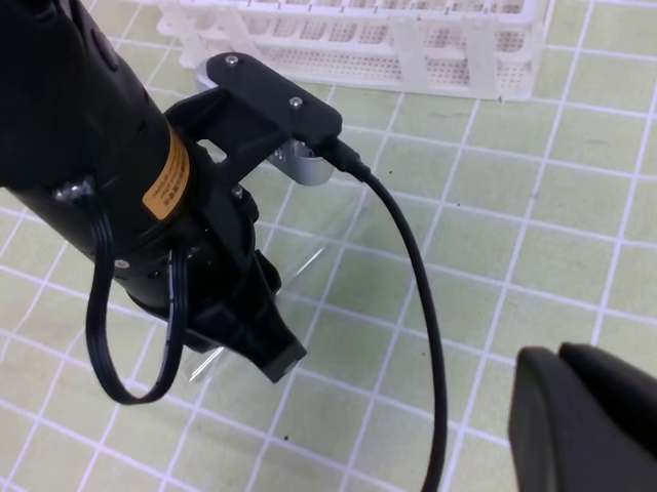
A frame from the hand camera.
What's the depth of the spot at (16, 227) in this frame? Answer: I'd estimate 44 centimeters.
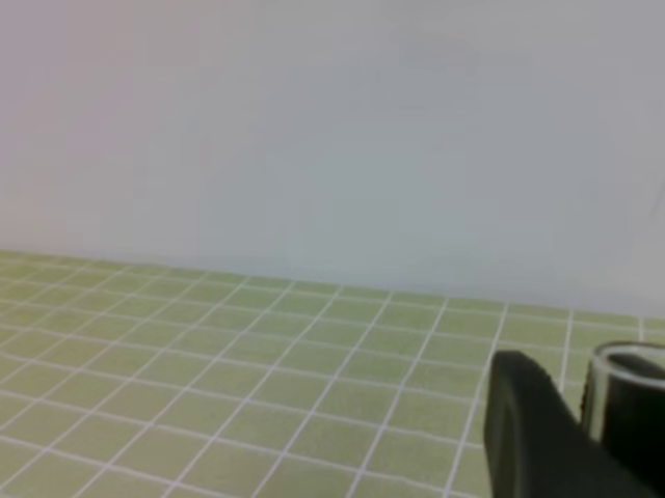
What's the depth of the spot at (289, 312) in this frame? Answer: I'd estimate 53 centimeters.
